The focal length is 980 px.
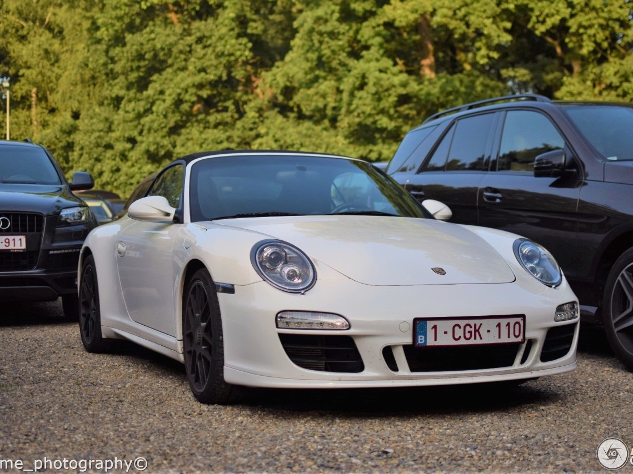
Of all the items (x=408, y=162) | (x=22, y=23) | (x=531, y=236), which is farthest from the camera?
(x=22, y=23)

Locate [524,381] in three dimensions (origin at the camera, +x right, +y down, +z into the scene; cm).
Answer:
(99, 69, 465)

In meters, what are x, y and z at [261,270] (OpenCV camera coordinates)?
(-0.25, 0.15, 4.42)

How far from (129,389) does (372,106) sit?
76.1 ft

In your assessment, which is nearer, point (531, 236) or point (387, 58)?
point (531, 236)

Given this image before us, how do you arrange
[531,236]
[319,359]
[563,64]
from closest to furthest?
[319,359] < [531,236] < [563,64]

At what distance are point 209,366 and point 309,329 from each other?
2.28 ft

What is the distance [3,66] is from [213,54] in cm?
2751

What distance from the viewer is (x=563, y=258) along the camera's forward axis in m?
6.32

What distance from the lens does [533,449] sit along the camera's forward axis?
12.6 feet

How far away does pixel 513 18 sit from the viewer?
27.1m

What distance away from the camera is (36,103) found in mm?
59112

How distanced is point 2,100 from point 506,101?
190 ft

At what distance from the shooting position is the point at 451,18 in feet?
85.1

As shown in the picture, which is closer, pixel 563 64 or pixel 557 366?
pixel 557 366

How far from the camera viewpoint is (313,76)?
30376 millimetres

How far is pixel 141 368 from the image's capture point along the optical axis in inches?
237

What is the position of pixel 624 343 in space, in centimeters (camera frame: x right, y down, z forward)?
(184, 64, 582)

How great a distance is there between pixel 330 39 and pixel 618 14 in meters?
9.00

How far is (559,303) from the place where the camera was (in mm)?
4684

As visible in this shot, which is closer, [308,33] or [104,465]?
[104,465]

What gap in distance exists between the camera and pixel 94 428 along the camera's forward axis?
427 cm

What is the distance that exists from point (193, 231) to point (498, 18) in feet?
72.7
